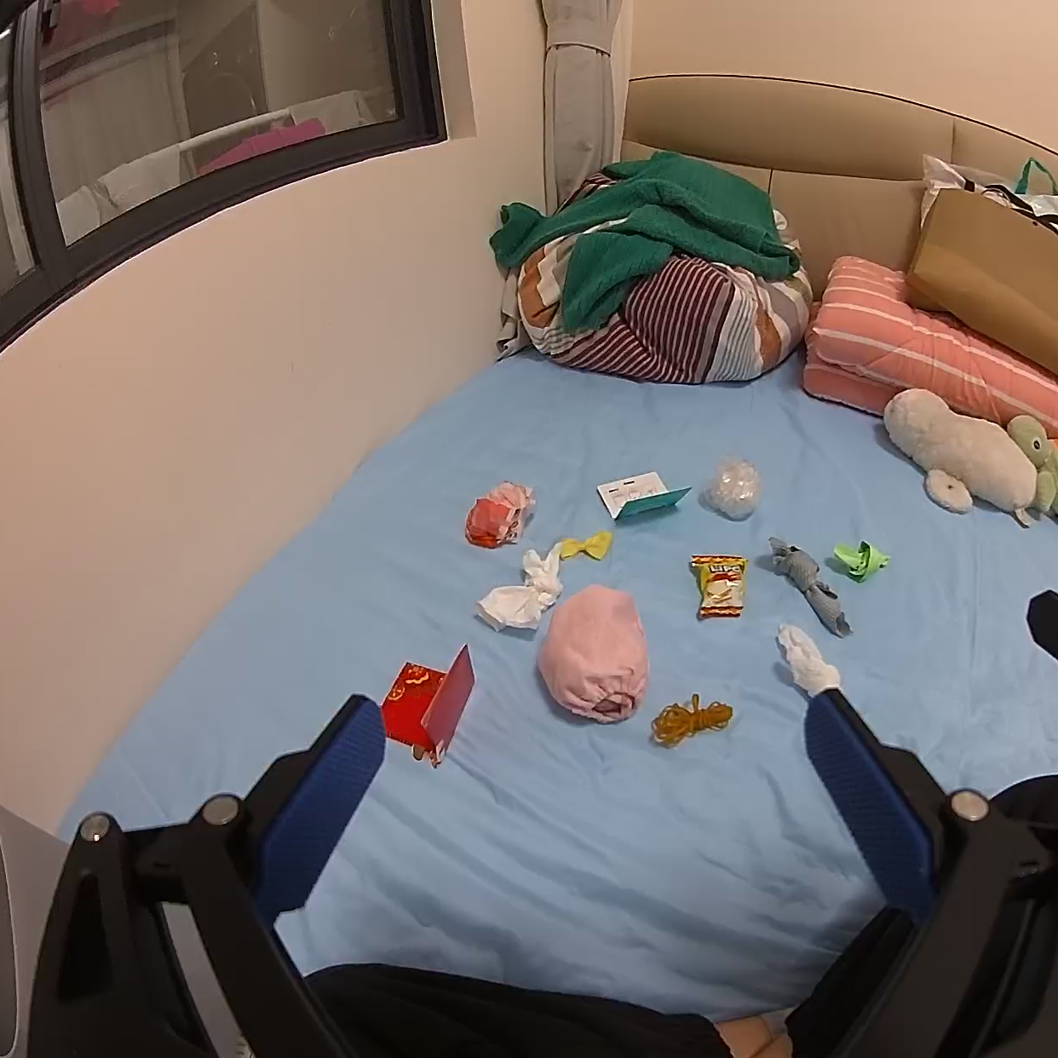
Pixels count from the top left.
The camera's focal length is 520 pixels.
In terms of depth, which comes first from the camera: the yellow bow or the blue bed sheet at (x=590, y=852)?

blue bed sheet

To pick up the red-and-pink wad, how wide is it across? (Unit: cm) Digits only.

6.8

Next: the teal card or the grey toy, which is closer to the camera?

grey toy

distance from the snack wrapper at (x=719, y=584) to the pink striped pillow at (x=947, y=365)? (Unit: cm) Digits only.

55.4

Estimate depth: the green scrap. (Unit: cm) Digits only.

53.8

